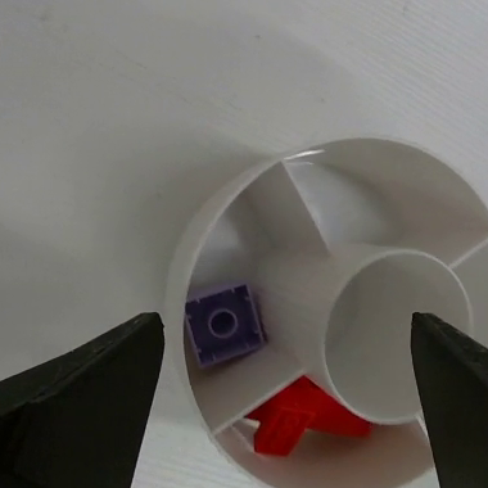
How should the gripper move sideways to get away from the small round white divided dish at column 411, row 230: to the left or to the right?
Left.

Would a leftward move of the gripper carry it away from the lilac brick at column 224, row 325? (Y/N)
N.

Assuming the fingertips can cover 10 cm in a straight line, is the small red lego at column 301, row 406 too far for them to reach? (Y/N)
N.

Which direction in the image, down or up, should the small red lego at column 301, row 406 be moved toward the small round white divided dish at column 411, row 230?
Up.

